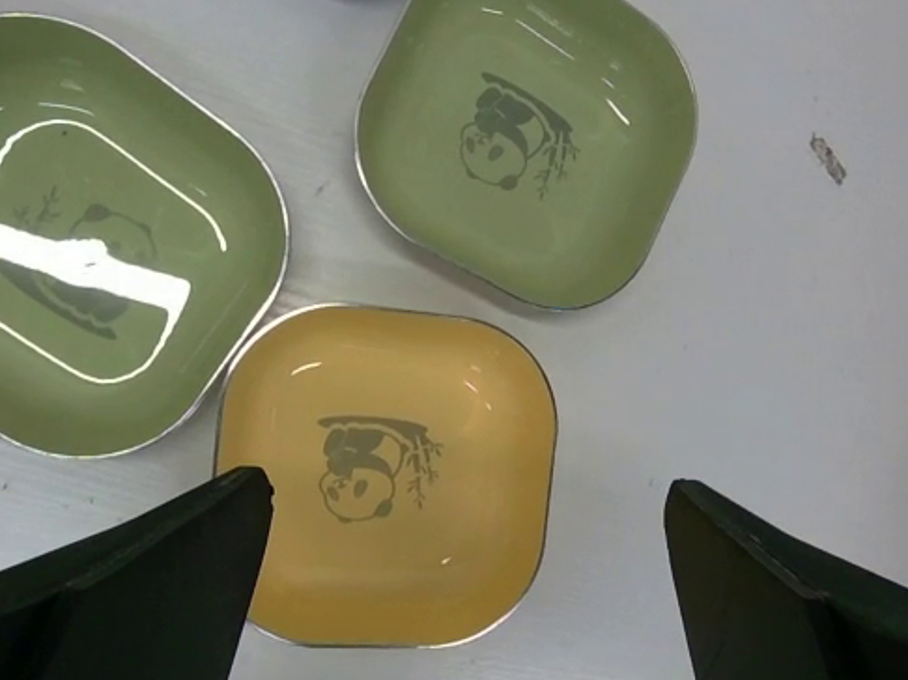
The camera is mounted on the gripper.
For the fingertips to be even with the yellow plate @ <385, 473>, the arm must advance 109 millimeters.
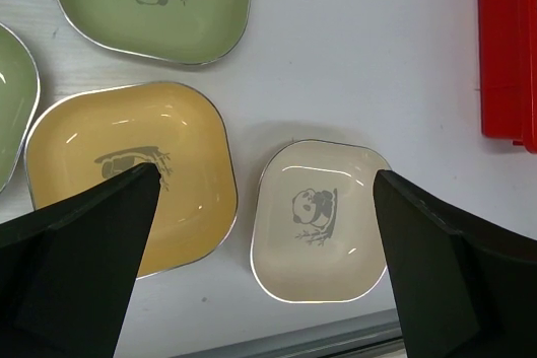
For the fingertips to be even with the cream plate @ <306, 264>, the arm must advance 62 millimeters.
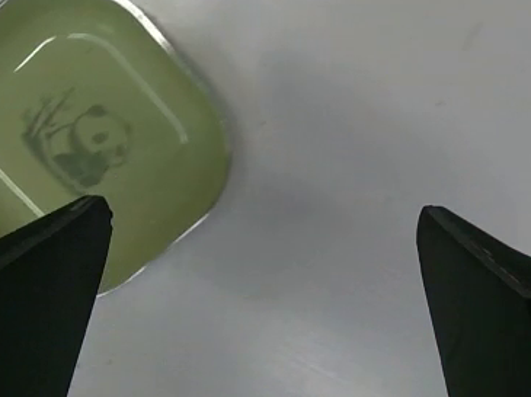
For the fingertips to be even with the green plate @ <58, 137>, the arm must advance 120 millimeters.
